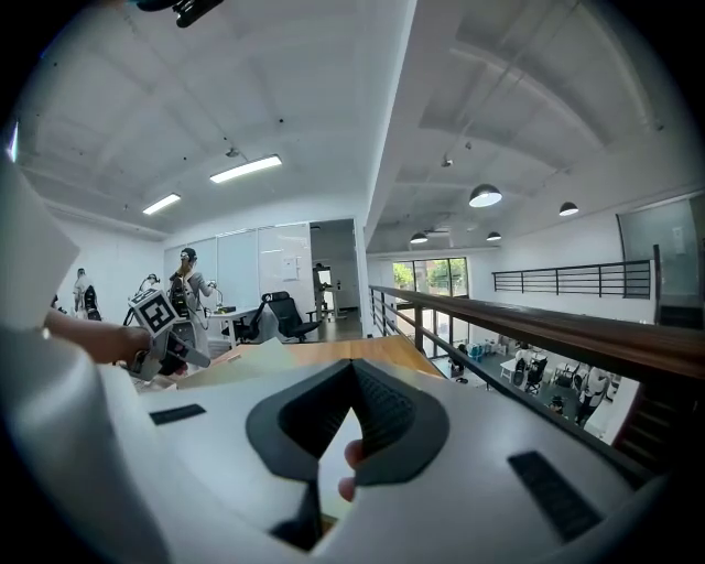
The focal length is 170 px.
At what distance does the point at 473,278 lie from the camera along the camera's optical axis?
5.749 m

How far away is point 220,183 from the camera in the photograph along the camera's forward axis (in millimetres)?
2759

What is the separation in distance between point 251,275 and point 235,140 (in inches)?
98.35

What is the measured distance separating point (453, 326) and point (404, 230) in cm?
445.9

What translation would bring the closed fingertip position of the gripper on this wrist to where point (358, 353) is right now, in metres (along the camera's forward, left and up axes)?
(0.623, -0.035, -0.305)

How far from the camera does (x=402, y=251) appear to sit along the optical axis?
5.803m

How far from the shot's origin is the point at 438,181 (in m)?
3.450

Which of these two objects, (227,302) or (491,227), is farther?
(491,227)

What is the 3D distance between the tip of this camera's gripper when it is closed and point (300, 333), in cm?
252.2

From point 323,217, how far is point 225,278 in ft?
7.931

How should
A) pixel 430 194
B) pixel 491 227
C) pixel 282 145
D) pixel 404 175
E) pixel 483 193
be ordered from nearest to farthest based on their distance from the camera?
pixel 483 193, pixel 282 145, pixel 404 175, pixel 430 194, pixel 491 227

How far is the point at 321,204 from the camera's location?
309.0cm

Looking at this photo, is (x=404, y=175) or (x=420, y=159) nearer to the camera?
(x=420, y=159)

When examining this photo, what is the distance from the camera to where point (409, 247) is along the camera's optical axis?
568.8 centimetres

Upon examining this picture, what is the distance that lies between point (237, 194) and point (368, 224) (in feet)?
9.938

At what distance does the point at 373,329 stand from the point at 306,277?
163.6cm

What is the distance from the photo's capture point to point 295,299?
3000 millimetres

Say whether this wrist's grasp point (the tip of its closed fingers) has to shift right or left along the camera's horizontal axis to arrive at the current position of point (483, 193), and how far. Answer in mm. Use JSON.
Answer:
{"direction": "right", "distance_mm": 1810}

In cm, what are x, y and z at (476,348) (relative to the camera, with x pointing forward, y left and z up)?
(495.9, -455.0, -266.4)

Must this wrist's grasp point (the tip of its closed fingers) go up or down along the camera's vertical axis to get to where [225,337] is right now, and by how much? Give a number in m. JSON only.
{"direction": "down", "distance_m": 1.244}

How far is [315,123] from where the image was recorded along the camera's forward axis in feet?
6.504

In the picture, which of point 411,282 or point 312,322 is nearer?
point 312,322

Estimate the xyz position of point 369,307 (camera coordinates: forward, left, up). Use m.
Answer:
(3.031, -0.316, -0.589)

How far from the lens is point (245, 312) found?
238.1cm

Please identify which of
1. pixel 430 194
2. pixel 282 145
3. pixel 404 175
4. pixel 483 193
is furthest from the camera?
pixel 430 194

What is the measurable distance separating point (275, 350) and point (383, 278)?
5791 millimetres

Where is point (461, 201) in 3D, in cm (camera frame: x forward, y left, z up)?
(427.1, -331.2, 230.3)
